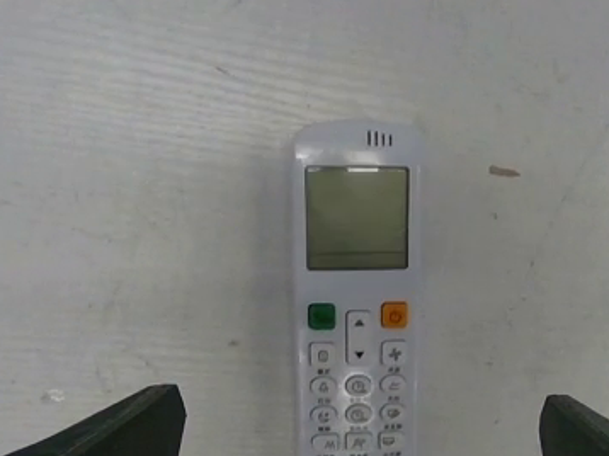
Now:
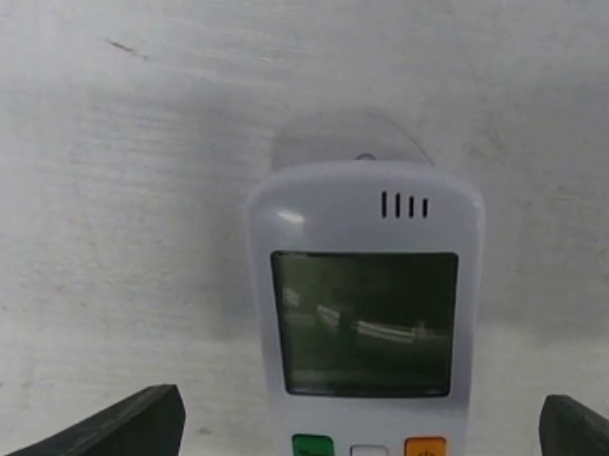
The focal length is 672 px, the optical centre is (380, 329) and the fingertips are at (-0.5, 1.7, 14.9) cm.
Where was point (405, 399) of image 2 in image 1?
[381, 270]
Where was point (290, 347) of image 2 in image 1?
[311, 234]
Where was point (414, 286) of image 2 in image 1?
[385, 190]
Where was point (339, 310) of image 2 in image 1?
[341, 208]
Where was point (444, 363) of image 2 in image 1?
[404, 243]
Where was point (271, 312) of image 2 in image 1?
[301, 210]
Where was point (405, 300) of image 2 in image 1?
[379, 200]
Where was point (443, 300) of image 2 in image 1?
[401, 199]
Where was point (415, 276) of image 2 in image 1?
[385, 183]
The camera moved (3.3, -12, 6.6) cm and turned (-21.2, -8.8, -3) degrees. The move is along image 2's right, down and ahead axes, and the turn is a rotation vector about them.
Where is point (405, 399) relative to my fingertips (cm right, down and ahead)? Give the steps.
Same point in image 1: (381, 270)
Lens distortion: small
Corrected for the turn = (381, 270) rotated by (21.2, 8.8, 3) degrees = (503, -2)
Parallax in y = -2 - 399 = -401 px
Pixels from centre = -2 - 329 = -331 px
Depth = (focal length * move down - pixels from centre * move ahead) / parallax = (672 * (-12) - (-331) * 6.6) / (-401) = (-8064 - (-2184.6)) / (-401) = -5879.4 / (-401) = 14.7 cm
Right of the camera = (x - centre x) * depth / focal length = (405 - 380) * 14.7 / 672 = 0.5 cm
Down from the camera = (y - centre y) * depth / focal length = (399 - 329) * 14.7 / 672 = 1.5 cm
From the fingertips = (right, down, depth) - fingertips = (0.5, 1.5, 14.7) - (-0.5, 1.7, 14.9) = (1.0, -0.2, -0.2) cm
Between the fingers? yes
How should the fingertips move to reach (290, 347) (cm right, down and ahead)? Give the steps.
Same point in image 1: (311, 234)
Lens distortion: small
Corrected for the turn = (311, 234) rotated by (21.2, 8.8, 3) degrees = (426, -48)
Parallax in y = -48 - 347 = -395 px
Pixels from centre = -48 - 329 = -377 px
Depth = (focal length * move down - pixels from centre * move ahead) / parallax = (672 * (-12) - (-377) * 6.6) / (-395) = (-8064 - (-2488.2)) / (-395) = -5575.8 / (-395) = 14.1 cm
Right of the camera = (x - centre x) * depth / focal length = (290 - 380) * 14.1 / 672 = -1.9 cm
Down from the camera = (y - centre y) * depth / focal length = (347 - 329) * 14.1 / 672 = 0.4 cm
From the fingertips = (right, down, depth) - fingertips = (-1.9, 0.4, 14.1) - (-0.5, 1.7, 14.9) = (-1.4, -1.3, -0.8) cm
Between the fingers? maybe
